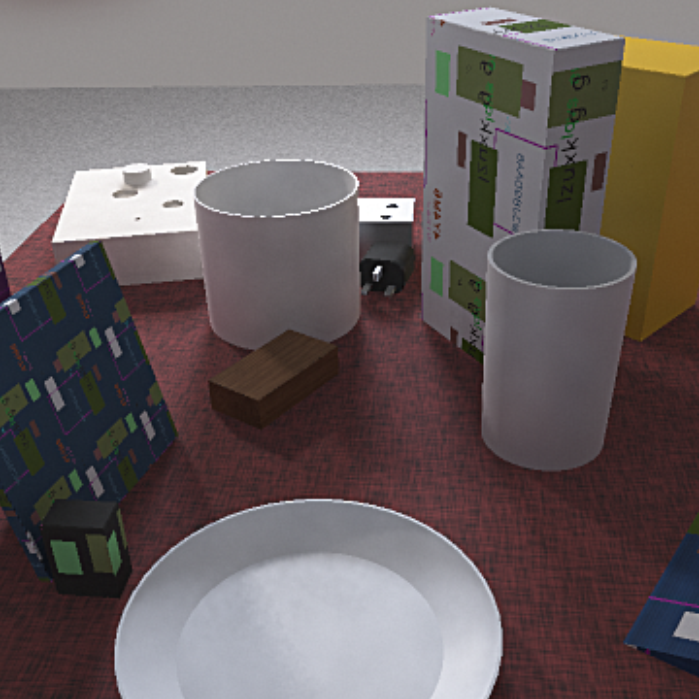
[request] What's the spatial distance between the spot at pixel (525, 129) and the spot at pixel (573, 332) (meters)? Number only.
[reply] 0.147
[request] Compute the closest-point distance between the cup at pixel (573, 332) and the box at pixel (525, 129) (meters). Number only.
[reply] 0.005
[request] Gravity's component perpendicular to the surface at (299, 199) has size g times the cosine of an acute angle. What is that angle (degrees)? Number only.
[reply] 90
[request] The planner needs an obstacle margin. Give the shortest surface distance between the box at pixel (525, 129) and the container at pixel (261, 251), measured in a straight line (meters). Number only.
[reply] 0.054
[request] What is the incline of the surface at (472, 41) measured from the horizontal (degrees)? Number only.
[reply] 89
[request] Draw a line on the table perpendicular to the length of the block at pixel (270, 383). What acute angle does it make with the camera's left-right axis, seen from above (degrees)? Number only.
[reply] 37
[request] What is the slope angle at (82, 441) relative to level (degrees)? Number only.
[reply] 77
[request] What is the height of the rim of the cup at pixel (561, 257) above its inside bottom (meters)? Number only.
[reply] 0.132
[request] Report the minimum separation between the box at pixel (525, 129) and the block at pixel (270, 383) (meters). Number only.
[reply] 0.105
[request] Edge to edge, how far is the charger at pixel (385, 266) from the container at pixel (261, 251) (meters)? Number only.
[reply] 0.006
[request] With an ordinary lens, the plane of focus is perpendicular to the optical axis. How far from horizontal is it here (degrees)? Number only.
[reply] 60
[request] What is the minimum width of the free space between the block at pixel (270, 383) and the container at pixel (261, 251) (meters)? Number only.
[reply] 0.008
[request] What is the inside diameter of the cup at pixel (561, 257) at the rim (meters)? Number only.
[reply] 0.086
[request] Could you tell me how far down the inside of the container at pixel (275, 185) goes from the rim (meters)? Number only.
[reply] 0.113
